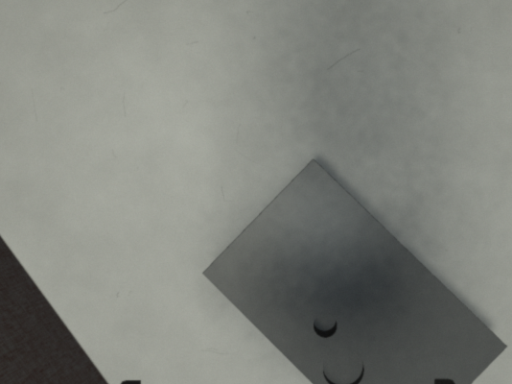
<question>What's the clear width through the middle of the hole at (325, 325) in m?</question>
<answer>0.016 meters</answer>
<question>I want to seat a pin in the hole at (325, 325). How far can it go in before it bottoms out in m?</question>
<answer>0.015 meters</answer>
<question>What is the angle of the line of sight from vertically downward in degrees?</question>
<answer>7 degrees</answer>
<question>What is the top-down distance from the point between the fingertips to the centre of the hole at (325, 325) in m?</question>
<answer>0.038 meters</answer>
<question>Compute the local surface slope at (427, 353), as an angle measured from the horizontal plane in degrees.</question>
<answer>0 degrees</answer>
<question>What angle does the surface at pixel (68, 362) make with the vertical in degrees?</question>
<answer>0 degrees</answer>
